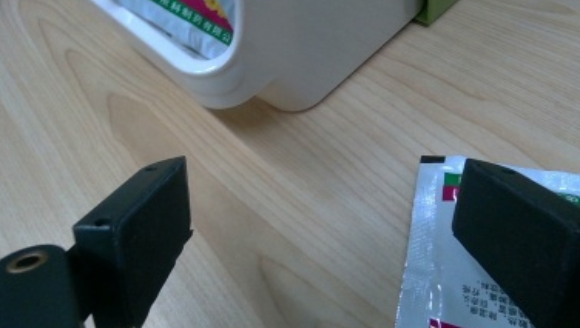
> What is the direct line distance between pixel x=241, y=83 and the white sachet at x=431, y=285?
9.5 centimeters
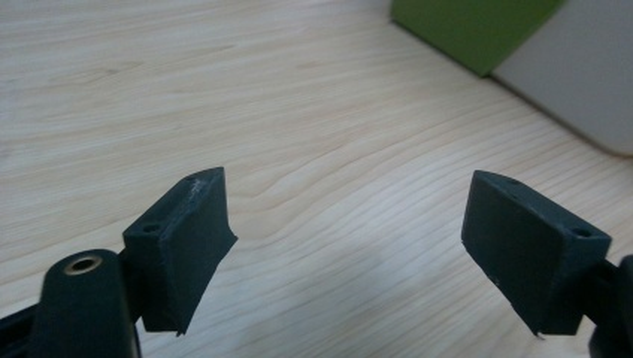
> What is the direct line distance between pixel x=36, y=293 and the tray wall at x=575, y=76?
28.8 centimeters
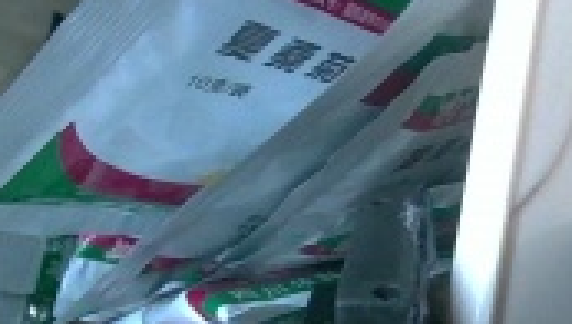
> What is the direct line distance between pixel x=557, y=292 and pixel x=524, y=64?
2.8 centimeters
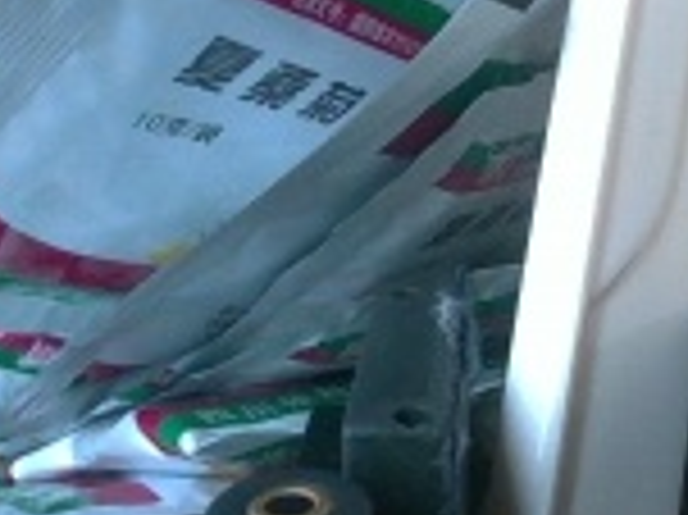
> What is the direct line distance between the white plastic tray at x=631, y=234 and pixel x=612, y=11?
2.0 centimeters
